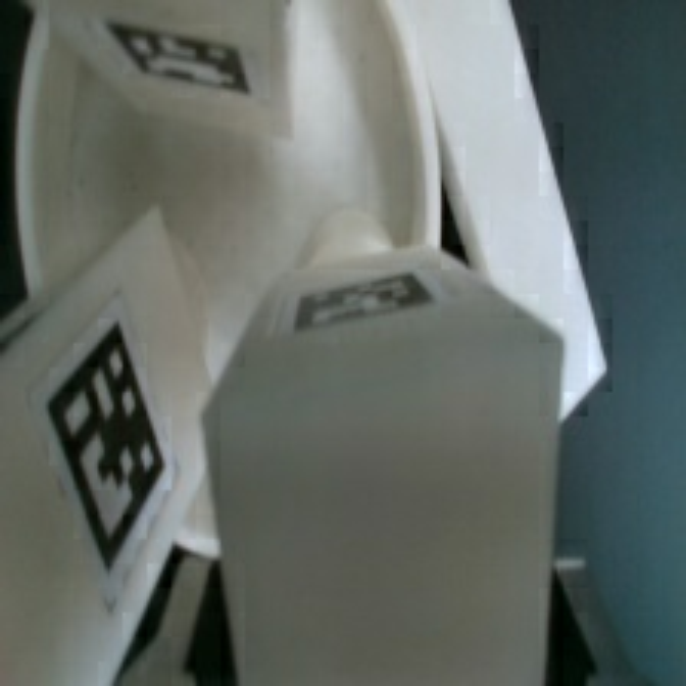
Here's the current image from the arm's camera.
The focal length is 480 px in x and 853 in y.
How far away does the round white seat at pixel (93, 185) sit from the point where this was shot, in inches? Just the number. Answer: 5.4
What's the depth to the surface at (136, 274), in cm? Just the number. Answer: 11.1
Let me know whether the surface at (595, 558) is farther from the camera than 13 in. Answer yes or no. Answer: no
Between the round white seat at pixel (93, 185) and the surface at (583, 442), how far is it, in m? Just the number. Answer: 0.163
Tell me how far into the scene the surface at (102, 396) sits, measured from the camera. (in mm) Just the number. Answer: 97
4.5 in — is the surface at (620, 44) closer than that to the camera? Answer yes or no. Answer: no
